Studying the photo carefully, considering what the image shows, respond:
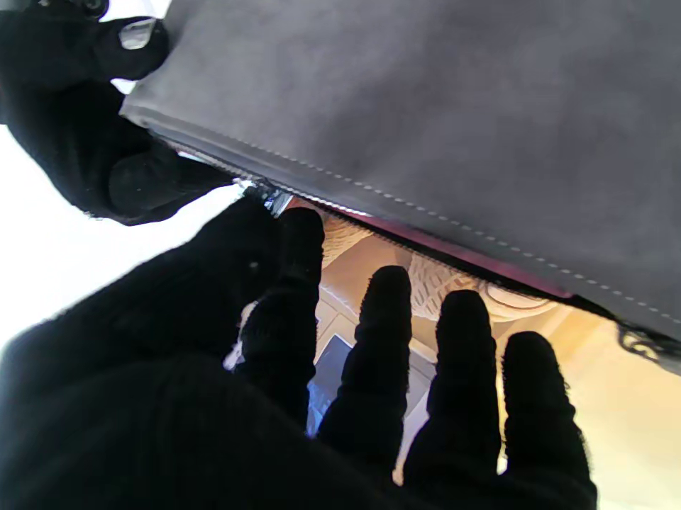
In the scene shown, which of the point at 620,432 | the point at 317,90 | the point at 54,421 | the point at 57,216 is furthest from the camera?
the point at 57,216

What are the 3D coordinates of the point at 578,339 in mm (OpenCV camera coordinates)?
(299, 107, 492)

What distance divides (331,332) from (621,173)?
69.7 cm

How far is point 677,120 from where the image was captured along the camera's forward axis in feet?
0.346

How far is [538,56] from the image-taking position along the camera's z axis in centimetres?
11.9

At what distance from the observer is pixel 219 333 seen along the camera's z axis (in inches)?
2.72

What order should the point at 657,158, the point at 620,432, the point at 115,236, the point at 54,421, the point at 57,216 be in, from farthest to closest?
the point at 115,236 → the point at 57,216 → the point at 620,432 → the point at 657,158 → the point at 54,421

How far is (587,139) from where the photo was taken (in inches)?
4.36

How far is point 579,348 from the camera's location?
484 mm

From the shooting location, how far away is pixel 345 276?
0.874 meters

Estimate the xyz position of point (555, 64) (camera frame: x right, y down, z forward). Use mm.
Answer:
(64, -56, 117)

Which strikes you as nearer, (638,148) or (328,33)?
(638,148)

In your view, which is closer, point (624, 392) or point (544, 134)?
point (544, 134)

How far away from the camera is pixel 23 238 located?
0.834 meters

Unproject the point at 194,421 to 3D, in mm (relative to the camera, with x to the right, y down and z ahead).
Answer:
(-20, 23, 52)

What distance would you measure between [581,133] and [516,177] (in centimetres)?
2.1

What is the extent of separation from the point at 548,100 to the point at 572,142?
0.015m

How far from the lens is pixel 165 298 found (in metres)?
0.065

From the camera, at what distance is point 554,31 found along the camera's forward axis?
11.9 cm

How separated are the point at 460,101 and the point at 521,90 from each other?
17mm

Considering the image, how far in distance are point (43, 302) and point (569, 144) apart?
1.153 m

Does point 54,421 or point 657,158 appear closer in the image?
point 54,421

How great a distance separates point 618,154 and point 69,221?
1.055 metres
